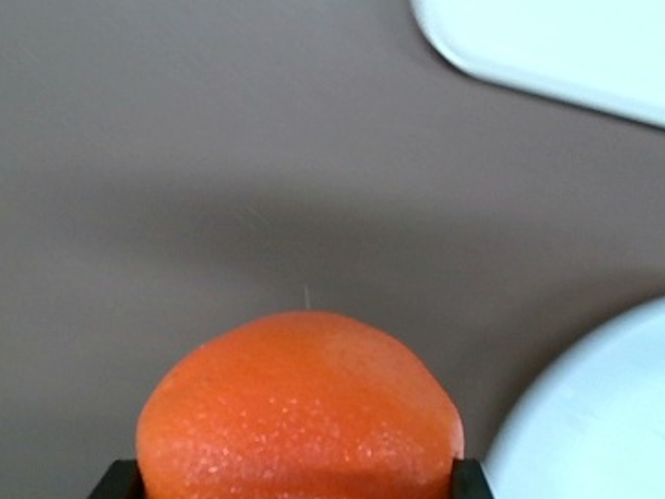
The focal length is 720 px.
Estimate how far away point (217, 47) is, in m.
0.297
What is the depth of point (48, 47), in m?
0.290
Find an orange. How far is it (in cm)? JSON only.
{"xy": [300, 442], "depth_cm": 13.7}
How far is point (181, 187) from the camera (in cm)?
30.8
